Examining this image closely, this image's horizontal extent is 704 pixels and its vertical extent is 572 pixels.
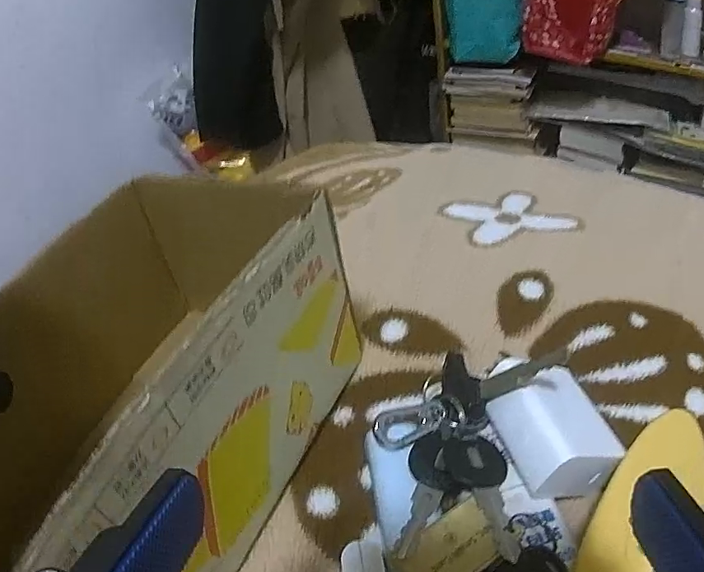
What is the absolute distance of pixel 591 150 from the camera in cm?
100.0

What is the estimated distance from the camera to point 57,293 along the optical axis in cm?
25.8

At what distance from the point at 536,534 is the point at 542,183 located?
0.347m

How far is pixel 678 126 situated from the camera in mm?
895

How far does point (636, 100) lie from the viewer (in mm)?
936

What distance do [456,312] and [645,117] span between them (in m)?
0.900

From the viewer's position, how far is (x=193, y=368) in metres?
0.169

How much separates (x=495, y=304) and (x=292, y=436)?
15.4cm

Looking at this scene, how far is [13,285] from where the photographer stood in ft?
0.758

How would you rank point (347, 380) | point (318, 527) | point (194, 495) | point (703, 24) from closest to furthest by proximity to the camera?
point (194, 495)
point (318, 527)
point (347, 380)
point (703, 24)

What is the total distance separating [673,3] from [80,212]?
138.7cm

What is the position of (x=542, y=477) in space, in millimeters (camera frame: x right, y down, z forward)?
(77, 79, 188)

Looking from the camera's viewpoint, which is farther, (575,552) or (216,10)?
(216,10)

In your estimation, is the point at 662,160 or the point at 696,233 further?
the point at 662,160

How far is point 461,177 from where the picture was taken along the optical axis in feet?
1.551

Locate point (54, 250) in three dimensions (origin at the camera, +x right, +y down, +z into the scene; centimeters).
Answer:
(-17.0, -2.3, 25.3)

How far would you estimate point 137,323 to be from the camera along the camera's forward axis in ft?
1.039

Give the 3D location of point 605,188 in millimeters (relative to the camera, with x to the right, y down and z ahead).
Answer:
(231, -95, 422)

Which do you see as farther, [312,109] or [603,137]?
[312,109]

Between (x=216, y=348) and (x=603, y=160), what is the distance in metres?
1.058

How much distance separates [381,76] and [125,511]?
3.706 feet

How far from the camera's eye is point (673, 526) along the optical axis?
0.072 m

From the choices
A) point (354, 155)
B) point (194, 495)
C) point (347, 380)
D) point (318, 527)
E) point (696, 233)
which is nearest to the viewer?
point (194, 495)
